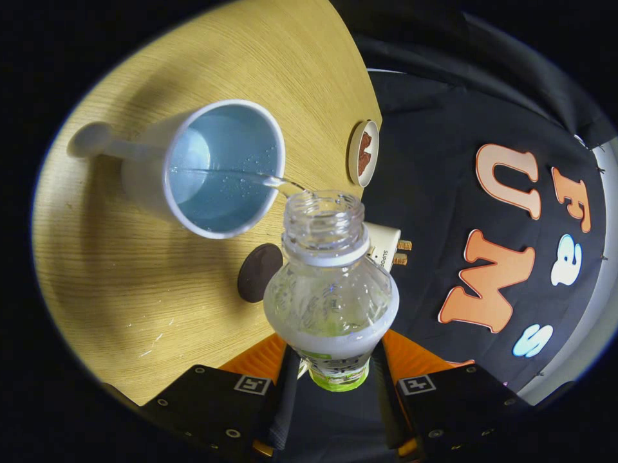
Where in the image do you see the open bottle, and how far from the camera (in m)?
(332, 289), 0.079 m

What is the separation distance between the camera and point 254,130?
108mm

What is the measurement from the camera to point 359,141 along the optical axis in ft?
1.330

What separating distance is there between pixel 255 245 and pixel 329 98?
0.917ft

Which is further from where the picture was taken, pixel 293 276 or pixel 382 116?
pixel 382 116

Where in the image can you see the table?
(132, 289)

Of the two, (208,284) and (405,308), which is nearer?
(208,284)

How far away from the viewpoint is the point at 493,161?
0.493 meters

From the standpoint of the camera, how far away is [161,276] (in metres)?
0.138

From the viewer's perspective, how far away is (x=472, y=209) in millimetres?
521

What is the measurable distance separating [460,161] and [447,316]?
23.84 inches

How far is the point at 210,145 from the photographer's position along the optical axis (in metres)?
0.131

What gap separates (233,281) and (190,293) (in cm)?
6.2

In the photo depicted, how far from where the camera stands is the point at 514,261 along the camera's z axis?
0.427 metres

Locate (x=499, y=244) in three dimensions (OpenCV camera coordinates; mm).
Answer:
(594, 38, 462)

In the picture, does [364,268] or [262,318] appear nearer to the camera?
[364,268]

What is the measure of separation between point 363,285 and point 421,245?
0.595 meters

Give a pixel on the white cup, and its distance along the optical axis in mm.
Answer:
(210, 167), 144 mm

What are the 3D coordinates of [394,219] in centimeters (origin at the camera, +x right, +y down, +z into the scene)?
(26.9, -4.6, 63.1)

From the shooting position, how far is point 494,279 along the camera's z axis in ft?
1.487
